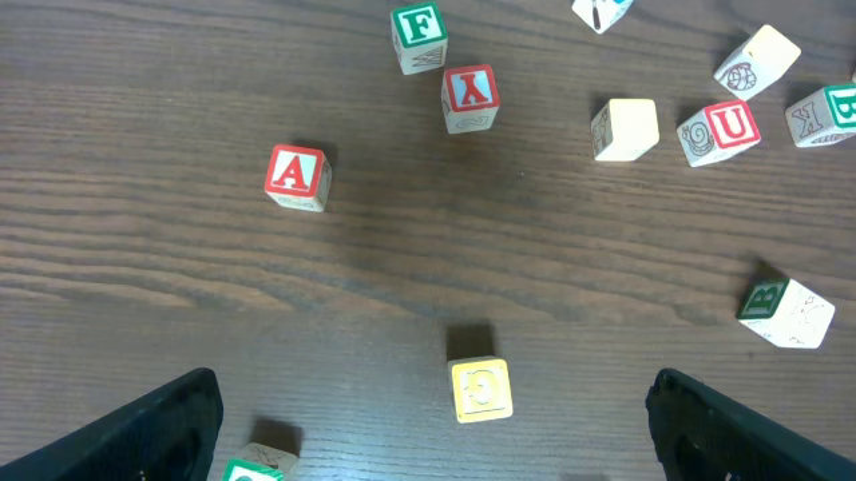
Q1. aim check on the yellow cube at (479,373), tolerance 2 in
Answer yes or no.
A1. no

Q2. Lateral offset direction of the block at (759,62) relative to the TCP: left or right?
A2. right

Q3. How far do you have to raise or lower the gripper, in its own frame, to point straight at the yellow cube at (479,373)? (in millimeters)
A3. 94 mm down

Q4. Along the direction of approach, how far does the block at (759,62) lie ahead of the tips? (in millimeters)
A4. 234 mm

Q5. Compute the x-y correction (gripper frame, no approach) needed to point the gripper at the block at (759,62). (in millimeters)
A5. 215 mm right, then 54 mm up

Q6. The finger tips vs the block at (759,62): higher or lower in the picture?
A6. lower

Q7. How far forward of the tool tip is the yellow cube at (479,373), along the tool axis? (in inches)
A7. 4.2 in

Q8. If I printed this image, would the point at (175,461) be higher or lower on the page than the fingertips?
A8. lower

